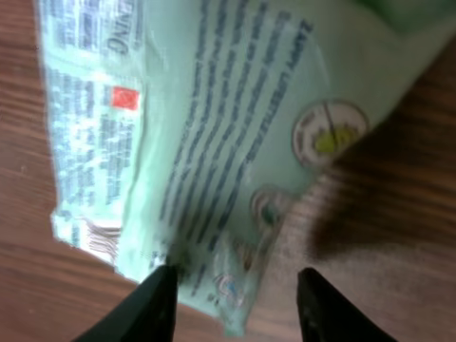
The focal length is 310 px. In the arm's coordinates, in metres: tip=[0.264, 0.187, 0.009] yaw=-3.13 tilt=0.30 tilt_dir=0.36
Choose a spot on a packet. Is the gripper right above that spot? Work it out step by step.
Packet: at (222, 123)
Going straight down, the gripper lands at: (248, 257)
Gap right in the picture ≈ -0.008 m
Gap up in the picture ≈ 0.047 m
Picture right, in the arm's axes = (cos(yaw), sin(yaw)) = (cos(-3.13), sin(-3.13)) = (-1.000, -0.012)
Picture up, in the arm's axes = (-sin(yaw), cos(yaw)) = (0.012, -1.000)
Move = gap right * picture right + gap up * picture up = -0.008 * (-1.000, -0.012) + 0.047 * (0.012, -1.000) = (0.009, -0.047) m
Goal = tip + move = (0.264, 0.187) + (0.009, -0.047) = (0.273, 0.140) m
Length of the move = sqrt(0.009^2 + (-0.047)^2) = 0.048 m
Lined up (within 0.02 m)? 0.048 >= 0.02, so no
